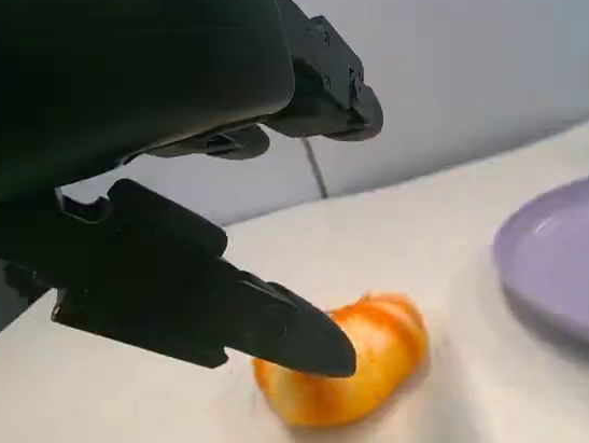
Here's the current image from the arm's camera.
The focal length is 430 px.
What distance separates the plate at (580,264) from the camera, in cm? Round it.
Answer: 27 centimetres
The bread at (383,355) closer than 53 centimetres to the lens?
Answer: yes
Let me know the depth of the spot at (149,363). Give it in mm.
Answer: 367 millimetres
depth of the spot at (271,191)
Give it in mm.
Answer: 564 millimetres
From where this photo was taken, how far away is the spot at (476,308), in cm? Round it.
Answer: 28 centimetres
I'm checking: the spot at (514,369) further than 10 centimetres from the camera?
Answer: yes
